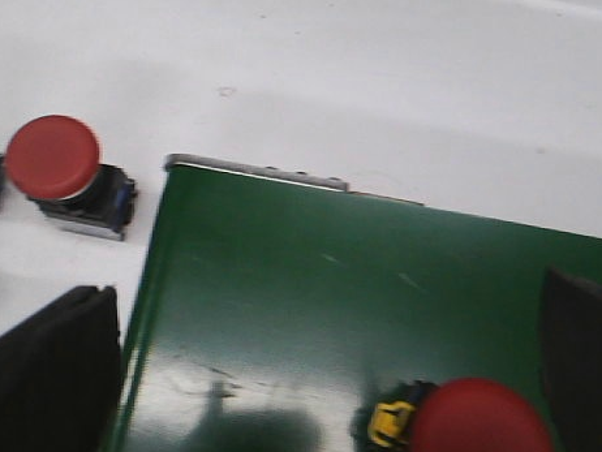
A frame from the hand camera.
- How far apart, point to point, are the surface at (95, 167) and the surface at (293, 220)?
- About 8.5 cm.
- How far apart, point to point, are the surface at (25, 429) and the surface at (330, 37)?
- About 32.7 cm.
- How far apart, point to point, are the surface at (232, 13) and the surface at (275, 354)?
- About 21.8 cm.
- Let me know the depth of the surface at (275, 354).
- About 25.3 cm.
- Are the camera and the surface at (25, 429) separated by more than 6 cm? Reply YES or NO.
- YES.
- Depth comparison between the surface at (232, 13) and the surface at (403, 396): which is farther?
- The surface at (232, 13).
